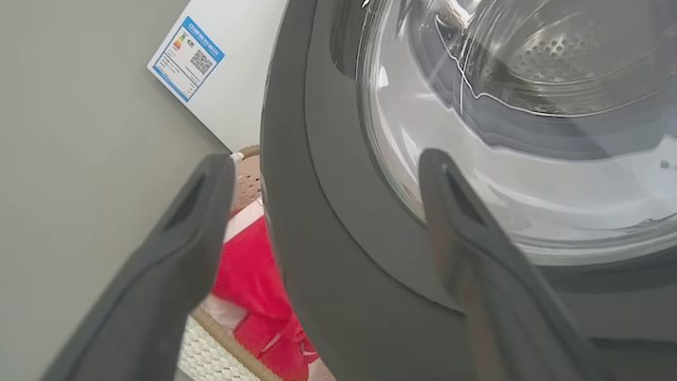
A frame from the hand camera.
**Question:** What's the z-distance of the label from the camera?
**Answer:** about 22.7 inches

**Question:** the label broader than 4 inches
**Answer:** no

